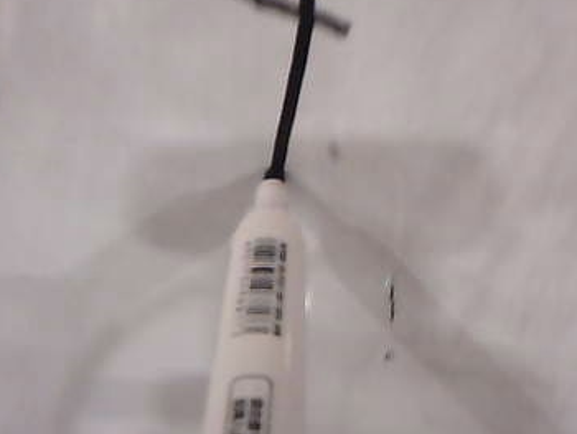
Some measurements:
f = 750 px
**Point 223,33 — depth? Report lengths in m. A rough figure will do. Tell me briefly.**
The picture puts point 223,33 at a depth of 0.15m.

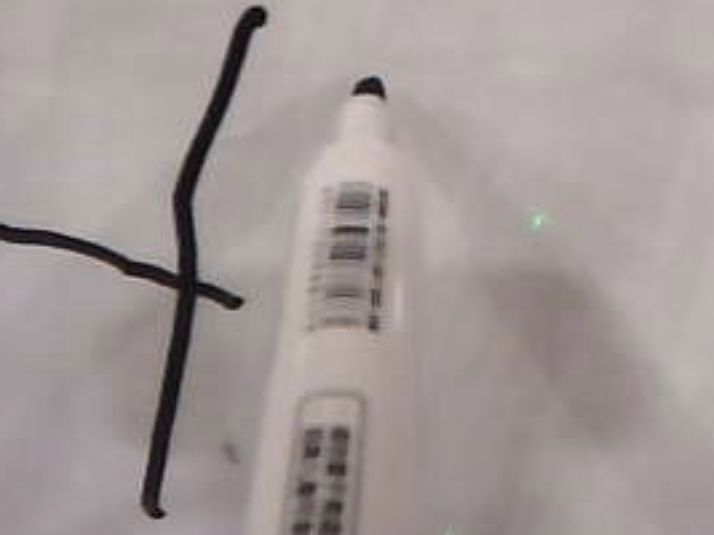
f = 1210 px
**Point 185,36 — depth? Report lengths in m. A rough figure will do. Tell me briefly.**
The picture puts point 185,36 at a depth of 0.17m.

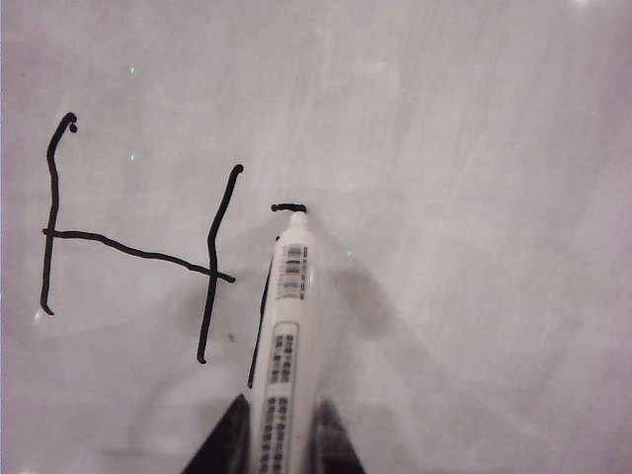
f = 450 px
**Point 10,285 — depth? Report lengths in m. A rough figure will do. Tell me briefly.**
The picture puts point 10,285 at a depth of 0.19m.

